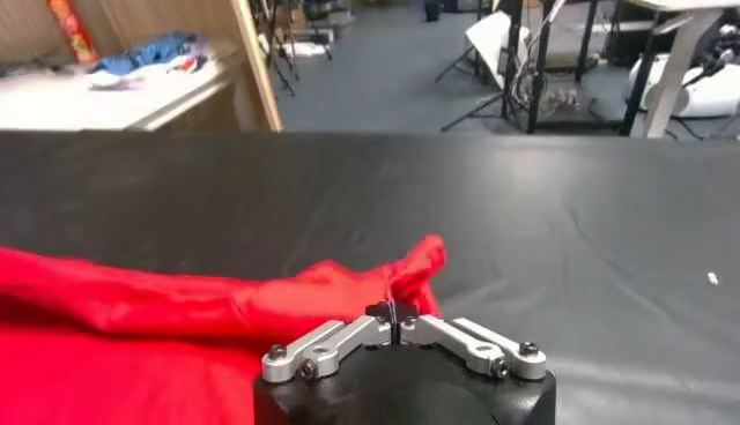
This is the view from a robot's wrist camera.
How far is the point at [66, 315] away from the point at [431, 102] in mm? A rough figure will do. Just the number.
=> 2766
Kindly provide the distance between the point at [445, 282] and the point at [522, 304]. In mm, please. A rough figure will do. Just the number.
=> 63
distance the point at [700, 97] and the point at [243, 80]
In mm, please. A rough figure will do. Just the number.
=> 2349
What's the range from the camera to the point at [243, 80] in mm? A rough figure will do. Just the number.
=> 1193
